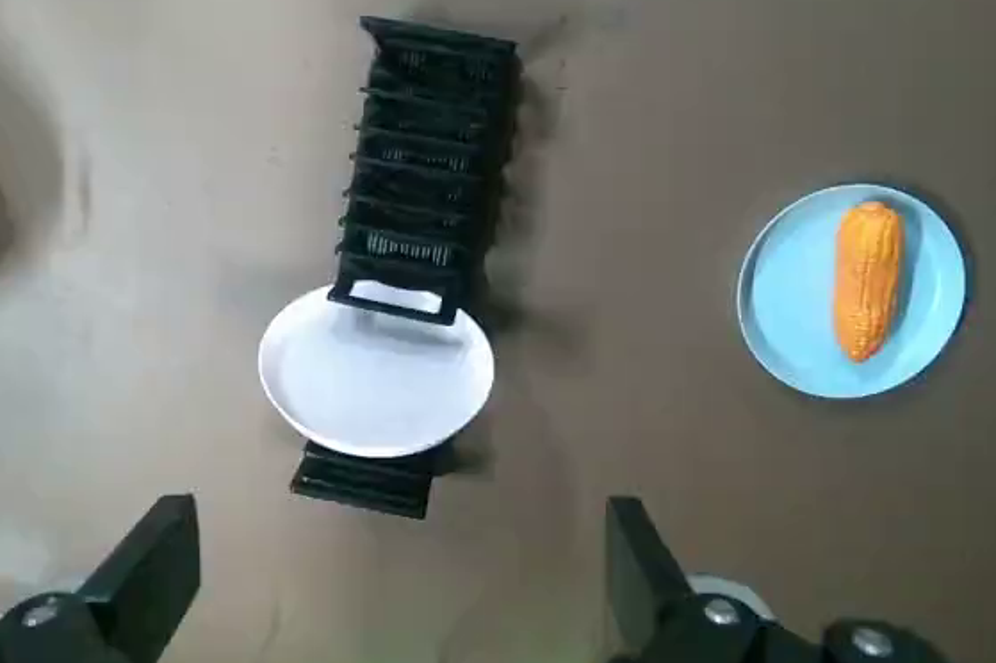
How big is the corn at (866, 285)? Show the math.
Real span ≈ 13.6 cm
Opposite edges: (861, 361), (872, 203)
Apparent span = √((872 − 861)² + (361 − 203)²) = 158 px
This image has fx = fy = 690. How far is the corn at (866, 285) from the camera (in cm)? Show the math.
Depth = focal length × real span ÷ apparent span = 690 × 13.6 ÷ 158 = 59.4 cm
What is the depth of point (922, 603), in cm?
64.8
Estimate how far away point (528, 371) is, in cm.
64.2
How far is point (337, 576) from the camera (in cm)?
69.8
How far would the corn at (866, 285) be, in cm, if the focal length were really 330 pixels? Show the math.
Depth = focal length × real span ÷ apparent span = 330 × 13.6 ÷ 158 = 28.4 cm
